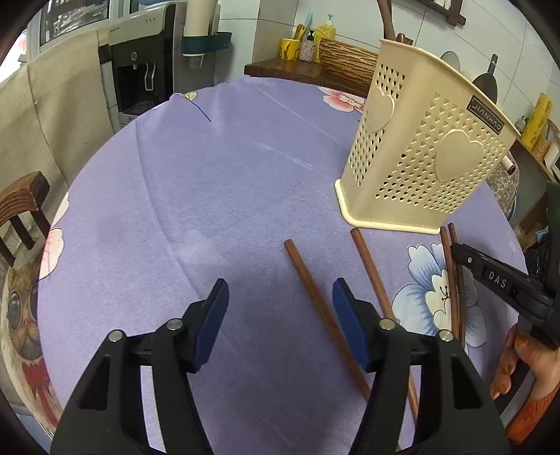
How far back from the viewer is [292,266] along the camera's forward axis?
0.153 m

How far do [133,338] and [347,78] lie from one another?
2.555 feet

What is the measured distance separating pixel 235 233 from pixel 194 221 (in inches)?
1.42

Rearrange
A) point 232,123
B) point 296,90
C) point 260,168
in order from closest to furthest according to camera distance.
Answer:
point 260,168, point 232,123, point 296,90

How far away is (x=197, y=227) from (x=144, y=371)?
11.4cm

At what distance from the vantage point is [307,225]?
0.177 meters

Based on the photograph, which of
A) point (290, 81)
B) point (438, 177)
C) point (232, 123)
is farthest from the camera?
point (290, 81)

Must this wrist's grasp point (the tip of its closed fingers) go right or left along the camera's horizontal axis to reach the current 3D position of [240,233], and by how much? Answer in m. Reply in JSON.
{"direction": "left", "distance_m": 0.030}

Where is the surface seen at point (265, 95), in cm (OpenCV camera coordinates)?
(-2.6, -23.8, 33.9)

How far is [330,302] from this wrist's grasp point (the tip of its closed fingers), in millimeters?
40

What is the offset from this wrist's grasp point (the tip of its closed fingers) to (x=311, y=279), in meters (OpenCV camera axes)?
(0.022, 0.003, 0.016)

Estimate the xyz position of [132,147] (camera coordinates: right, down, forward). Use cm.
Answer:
(-18.5, -9.8, 21.0)

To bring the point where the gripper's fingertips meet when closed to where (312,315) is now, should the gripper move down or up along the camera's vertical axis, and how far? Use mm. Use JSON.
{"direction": "down", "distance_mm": 24}

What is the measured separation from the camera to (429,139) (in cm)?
10.9

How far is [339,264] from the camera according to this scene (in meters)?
0.160

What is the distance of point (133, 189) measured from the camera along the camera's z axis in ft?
0.566

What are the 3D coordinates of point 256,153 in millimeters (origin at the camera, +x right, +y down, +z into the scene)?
(-26, -81, 229)

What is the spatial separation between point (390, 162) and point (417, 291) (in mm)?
111

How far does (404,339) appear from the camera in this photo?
0.203 ft

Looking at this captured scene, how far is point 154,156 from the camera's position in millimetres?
205

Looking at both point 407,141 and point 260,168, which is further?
point 260,168

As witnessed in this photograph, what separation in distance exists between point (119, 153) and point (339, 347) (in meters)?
0.305

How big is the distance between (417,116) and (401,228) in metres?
0.120

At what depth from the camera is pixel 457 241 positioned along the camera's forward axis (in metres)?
0.197

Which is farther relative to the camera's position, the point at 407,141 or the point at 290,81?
the point at 290,81

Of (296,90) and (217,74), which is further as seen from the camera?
(217,74)

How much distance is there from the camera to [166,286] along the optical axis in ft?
0.419
